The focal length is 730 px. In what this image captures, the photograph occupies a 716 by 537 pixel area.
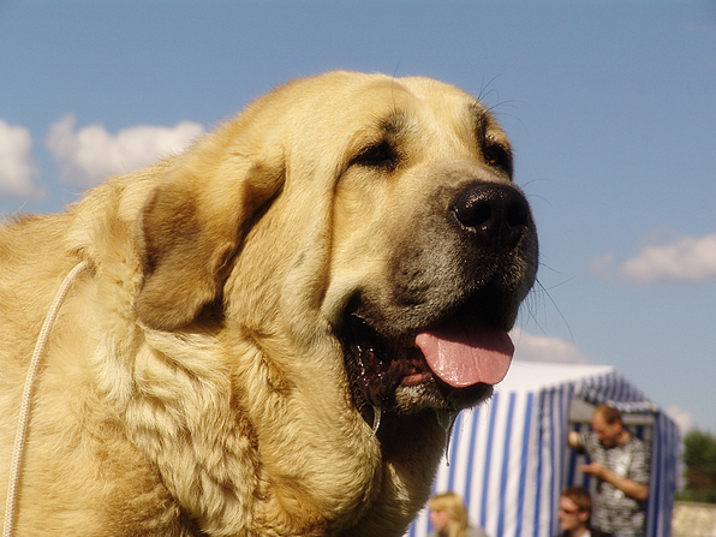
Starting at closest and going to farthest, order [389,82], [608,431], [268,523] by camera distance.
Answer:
[268,523] < [389,82] < [608,431]

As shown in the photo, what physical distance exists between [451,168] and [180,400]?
1262 millimetres

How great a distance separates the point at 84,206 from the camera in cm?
278

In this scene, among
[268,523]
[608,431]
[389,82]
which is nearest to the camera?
[268,523]

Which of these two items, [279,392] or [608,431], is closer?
[279,392]

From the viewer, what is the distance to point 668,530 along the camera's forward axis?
1189cm

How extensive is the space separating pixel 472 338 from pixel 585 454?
8.07 metres

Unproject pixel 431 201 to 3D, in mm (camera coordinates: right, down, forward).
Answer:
(260, -236, 2572)

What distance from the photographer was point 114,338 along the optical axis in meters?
2.44

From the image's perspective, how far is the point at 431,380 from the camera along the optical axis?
100 inches

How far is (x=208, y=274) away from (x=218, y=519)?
81cm

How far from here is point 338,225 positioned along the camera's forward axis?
2.67 metres

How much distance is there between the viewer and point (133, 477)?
2.30m

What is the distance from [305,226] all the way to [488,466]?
771cm

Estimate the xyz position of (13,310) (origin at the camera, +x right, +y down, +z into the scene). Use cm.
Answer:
(-123, 15, 261)

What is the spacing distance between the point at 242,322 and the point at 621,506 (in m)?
7.43

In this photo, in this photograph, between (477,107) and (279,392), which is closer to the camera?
(279,392)

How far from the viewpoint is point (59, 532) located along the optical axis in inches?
88.6

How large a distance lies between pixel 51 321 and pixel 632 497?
776 cm

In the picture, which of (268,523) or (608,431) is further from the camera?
(608,431)

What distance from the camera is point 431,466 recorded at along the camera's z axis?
110 inches

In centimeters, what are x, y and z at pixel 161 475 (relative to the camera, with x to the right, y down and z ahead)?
(-63, 66, 235)

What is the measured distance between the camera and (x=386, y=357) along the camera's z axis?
2654 millimetres
